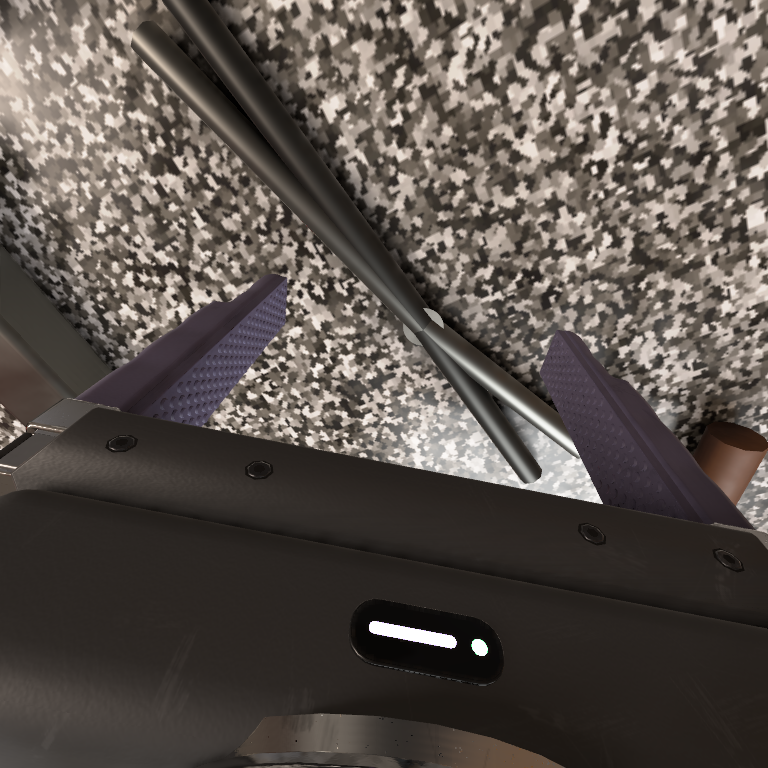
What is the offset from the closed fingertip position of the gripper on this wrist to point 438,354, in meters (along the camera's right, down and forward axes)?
(0.014, 0.012, 0.029)

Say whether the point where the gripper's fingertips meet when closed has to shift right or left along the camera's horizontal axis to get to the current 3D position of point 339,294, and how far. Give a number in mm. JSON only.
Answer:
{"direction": "left", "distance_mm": 42}

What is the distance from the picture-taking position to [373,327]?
251 mm

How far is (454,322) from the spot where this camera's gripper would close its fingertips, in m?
0.047

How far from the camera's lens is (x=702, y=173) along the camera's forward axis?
198 mm

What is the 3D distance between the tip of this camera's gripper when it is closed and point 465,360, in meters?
0.044

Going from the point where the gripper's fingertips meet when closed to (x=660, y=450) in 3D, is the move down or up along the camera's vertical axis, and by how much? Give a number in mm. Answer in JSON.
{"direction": "down", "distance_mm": 47}

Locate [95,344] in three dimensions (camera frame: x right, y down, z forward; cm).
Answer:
(-18.8, -2.6, 27.6)

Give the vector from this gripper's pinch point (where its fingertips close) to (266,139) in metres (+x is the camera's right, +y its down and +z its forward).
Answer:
(-0.071, -0.086, -0.007)

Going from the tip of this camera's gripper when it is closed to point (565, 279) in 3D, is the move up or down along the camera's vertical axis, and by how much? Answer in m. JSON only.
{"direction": "up", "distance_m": 0.028}

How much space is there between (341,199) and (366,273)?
1.44 inches

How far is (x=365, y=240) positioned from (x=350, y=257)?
1.1cm

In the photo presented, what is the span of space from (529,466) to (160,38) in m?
0.290

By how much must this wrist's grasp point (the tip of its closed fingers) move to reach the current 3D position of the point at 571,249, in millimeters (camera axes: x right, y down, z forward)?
(81, -42, 14)

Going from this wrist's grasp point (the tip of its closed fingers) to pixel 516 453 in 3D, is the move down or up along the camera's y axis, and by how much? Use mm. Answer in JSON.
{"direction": "down", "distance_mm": 72}

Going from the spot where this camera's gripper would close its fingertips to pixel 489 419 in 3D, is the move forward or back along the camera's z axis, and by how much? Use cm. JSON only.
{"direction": "forward", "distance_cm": 4.9}

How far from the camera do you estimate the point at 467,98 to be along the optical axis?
0.631ft

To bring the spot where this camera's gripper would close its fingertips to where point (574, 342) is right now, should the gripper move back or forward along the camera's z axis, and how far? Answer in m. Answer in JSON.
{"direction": "back", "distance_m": 0.020}

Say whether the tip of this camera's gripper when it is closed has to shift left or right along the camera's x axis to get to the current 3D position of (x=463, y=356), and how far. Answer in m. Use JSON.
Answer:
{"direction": "right", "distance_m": 0.028}

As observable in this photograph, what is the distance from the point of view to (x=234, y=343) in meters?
0.148
